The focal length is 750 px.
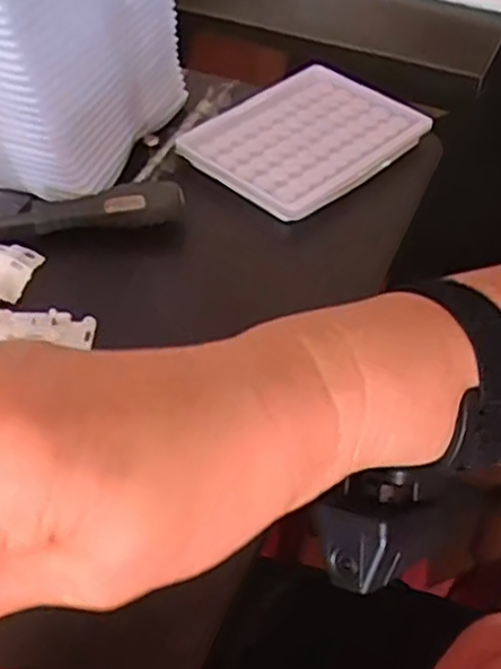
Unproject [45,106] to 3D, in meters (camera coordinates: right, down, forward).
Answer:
(-0.099, -0.110, 0.371)

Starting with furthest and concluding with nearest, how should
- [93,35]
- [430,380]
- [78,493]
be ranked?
[93,35]
[430,380]
[78,493]

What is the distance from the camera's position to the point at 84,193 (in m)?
0.411

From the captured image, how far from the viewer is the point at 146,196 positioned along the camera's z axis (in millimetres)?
399

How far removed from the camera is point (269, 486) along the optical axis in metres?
0.186

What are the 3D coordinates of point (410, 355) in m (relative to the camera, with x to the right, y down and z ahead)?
(0.046, 0.006, 0.216)

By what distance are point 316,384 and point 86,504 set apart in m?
0.071

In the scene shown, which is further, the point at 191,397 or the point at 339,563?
the point at 339,563

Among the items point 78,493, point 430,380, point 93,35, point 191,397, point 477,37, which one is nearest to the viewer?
point 78,493

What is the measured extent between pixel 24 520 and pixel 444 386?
0.127m

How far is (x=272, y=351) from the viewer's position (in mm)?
206

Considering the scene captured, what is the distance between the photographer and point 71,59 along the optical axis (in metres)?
0.377

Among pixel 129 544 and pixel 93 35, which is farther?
pixel 93 35

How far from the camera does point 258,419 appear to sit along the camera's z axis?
7.30 inches

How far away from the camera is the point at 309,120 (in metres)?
0.465

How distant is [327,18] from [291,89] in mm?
176

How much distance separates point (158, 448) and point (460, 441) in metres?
0.113

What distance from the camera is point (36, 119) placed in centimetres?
37.6

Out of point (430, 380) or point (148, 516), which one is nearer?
point (148, 516)

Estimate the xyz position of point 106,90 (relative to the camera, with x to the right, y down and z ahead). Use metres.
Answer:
(-0.076, -0.129, 0.405)

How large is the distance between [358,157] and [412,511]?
9.75 inches

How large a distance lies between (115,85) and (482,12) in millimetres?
335

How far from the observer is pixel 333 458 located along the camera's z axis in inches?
7.87
